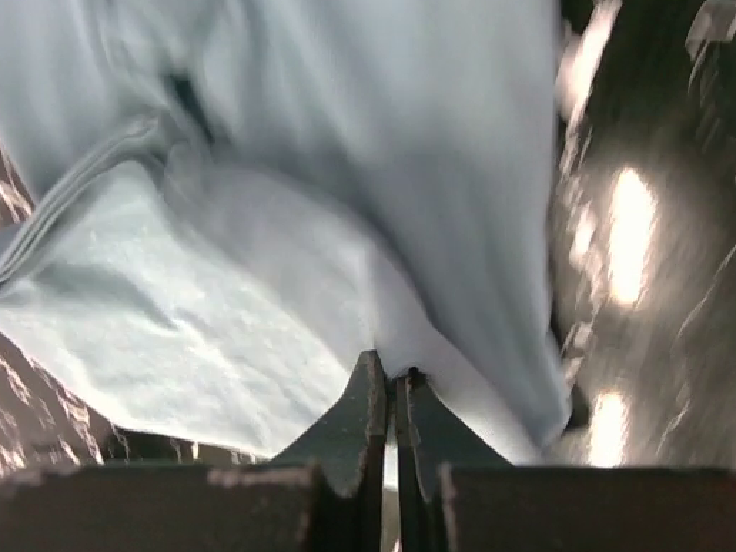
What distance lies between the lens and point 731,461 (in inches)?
8.35

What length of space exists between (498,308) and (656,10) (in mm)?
108

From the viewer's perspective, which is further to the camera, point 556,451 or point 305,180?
point 556,451

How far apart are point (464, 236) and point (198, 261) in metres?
0.10

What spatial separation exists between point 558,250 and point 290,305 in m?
0.10

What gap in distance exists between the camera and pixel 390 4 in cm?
17.0

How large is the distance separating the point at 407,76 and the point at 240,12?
6.1 cm

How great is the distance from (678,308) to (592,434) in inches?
2.85

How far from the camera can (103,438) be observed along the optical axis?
418 millimetres

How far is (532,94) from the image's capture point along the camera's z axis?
170 millimetres

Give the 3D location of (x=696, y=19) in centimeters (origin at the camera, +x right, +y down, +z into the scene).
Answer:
(8.9, -6.9, 14.7)

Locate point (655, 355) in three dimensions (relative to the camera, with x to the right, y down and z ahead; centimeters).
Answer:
(10.7, 3.0, 20.2)

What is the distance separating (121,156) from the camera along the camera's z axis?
21.6cm

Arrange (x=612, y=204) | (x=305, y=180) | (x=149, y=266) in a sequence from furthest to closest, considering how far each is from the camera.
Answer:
(x=149, y=266) > (x=305, y=180) > (x=612, y=204)

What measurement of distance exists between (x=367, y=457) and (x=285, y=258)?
128 mm

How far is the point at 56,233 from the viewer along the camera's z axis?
0.24m

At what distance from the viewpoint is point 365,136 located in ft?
0.63

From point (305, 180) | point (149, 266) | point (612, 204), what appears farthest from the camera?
point (149, 266)

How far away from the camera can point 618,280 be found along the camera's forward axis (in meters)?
0.19

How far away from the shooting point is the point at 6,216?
1.043ft

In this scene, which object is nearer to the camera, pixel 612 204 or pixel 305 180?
pixel 612 204

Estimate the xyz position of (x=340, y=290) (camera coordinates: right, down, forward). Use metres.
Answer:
(-0.009, 0.005, 0.194)
